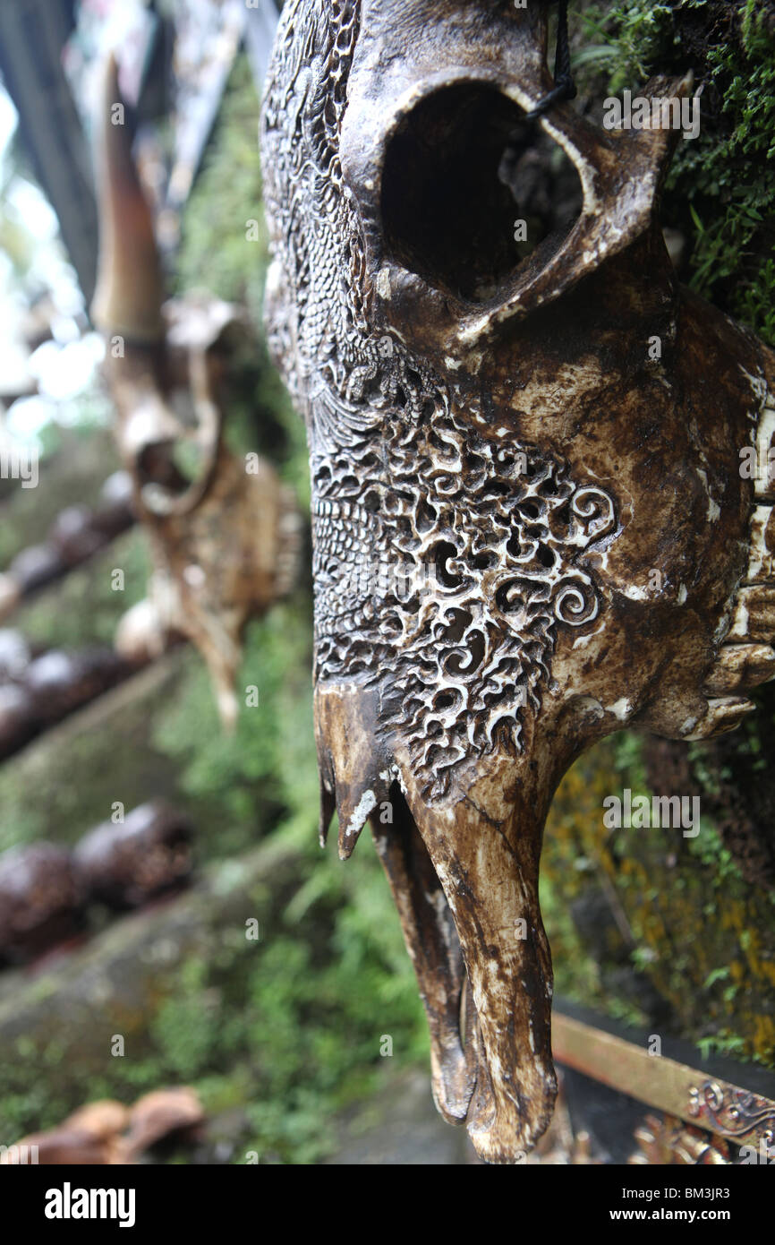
Give me the depth of the skull eye socket at pixel x=474, y=192. Say it as you would aloud.

four hundred two millimetres

how wide would u say the skull eye socket at pixel x=474, y=192 is
Say it as you would aloud.

sixty-five millimetres

